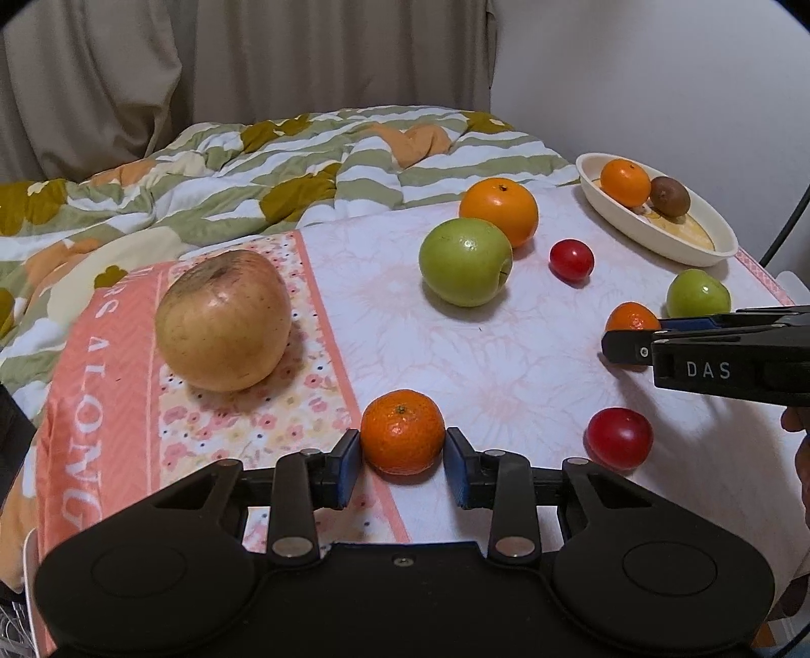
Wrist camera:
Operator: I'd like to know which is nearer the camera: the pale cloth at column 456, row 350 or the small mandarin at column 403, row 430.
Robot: the small mandarin
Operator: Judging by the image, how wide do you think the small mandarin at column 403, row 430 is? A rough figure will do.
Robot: 3 cm
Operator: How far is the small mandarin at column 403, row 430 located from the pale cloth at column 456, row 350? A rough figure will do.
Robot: 8 cm
